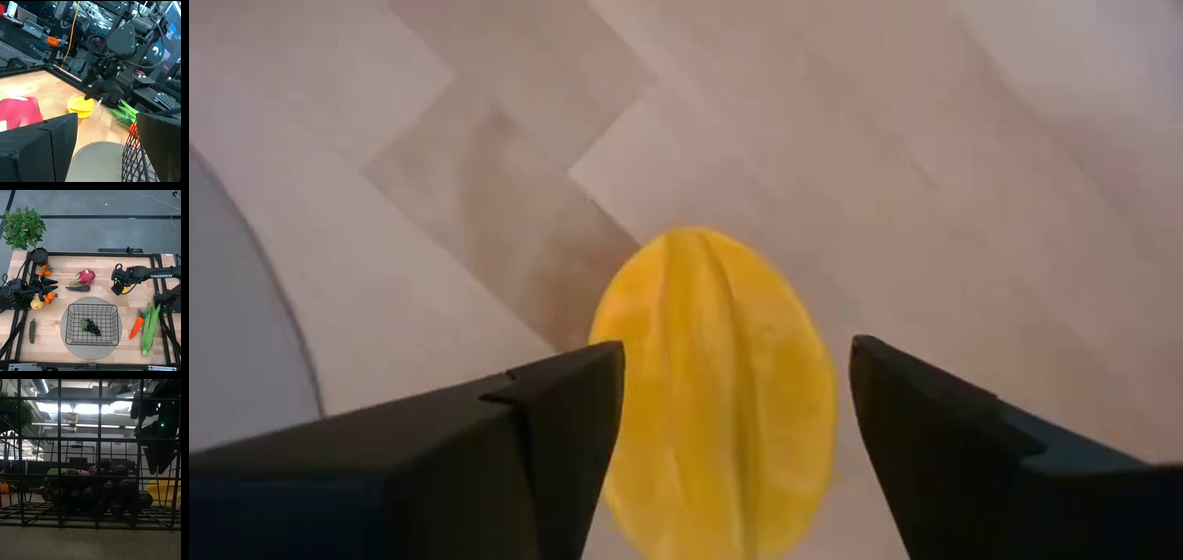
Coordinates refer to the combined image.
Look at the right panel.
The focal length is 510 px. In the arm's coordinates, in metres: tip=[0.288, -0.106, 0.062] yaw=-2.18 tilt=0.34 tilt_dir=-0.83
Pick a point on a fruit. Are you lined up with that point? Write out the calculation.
Fruit: pixel (709, 421)
Spot straight below the gripper: (721, 355)
Offset right in the picture ≈ -0.003 m
Offset up in the picture ≈ -0.015 m
Picture right, in the arm's axes = (cos(yaw), sin(yaw)) = (cos(-2.18), sin(-2.18)) = (-0.572, -0.820)
Picture up, in the arm's axes = (-sin(yaw), cos(yaw)) = (0.820, -0.572)
Move = offset right × picture right + offset up × picture up = -0.003 × (-0.572, -0.820) + (-0.015) × (0.820, -0.572) = (-0.011, 0.011) m
Target = tip + move = (0.288, -0.106) + (-0.011, 0.011) = (0.277, -0.095) m
Distance to move = √((-0.011)² + 0.011²) = 0.016 m
Lined up (within 0.02 m)? 0.016 < 0.02, so yes
